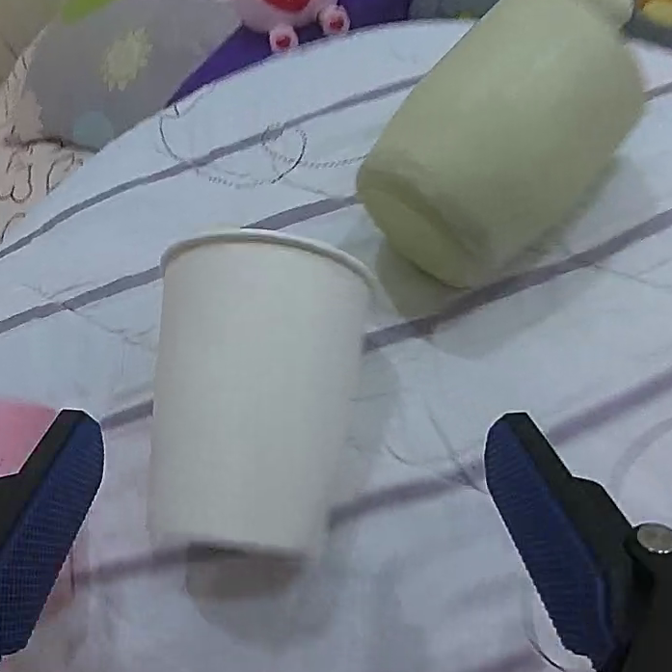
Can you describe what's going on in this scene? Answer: A gripper with two dark blue-padded fingers is open around a plain white paper cup on a pale fabric surface with greyish-purple stripes. A pale green bottle-like object lies on its side behind the cup, and something pink peeks in at the left. Colourful soft-looking items and patterned fabric fill the background.
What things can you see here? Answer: White paper cup, pale green bottle-like object, gripper fingers, pink object, striped fabric, colourful soft items
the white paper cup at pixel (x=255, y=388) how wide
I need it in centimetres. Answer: 6.2
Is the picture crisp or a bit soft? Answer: A bit soft and grainy
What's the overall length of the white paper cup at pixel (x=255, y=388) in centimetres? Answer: 9.3
